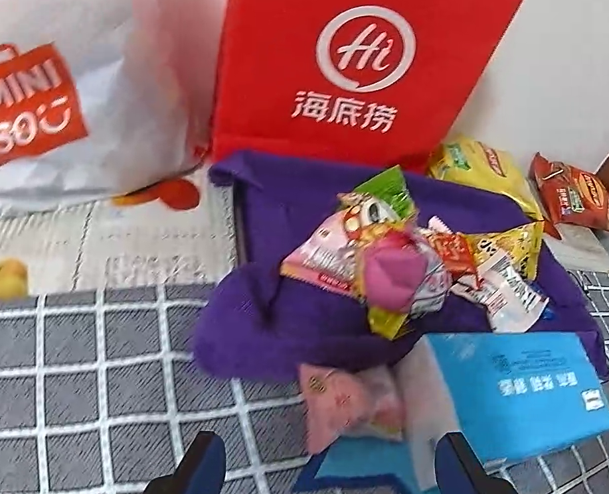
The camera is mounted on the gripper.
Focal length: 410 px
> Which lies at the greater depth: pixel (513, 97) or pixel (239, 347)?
pixel (513, 97)
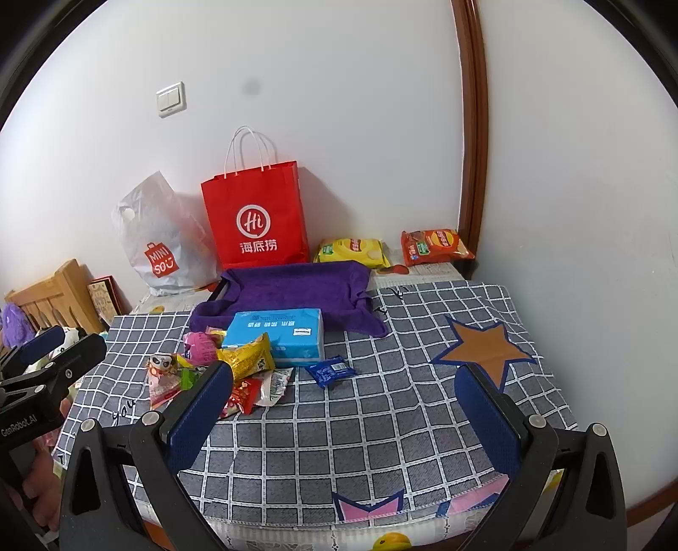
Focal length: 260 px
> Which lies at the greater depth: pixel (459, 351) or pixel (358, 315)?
pixel (358, 315)
